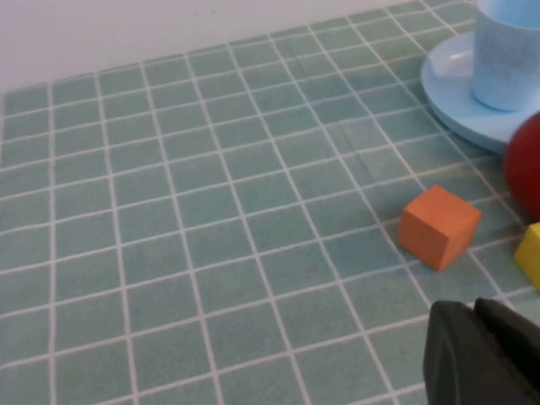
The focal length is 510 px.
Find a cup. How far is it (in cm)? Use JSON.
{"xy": [507, 37], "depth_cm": 40.6}
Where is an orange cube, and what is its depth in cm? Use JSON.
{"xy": [440, 223], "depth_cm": 33.8}
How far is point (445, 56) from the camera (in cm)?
51.5
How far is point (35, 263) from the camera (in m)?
0.384
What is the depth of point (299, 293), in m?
0.352
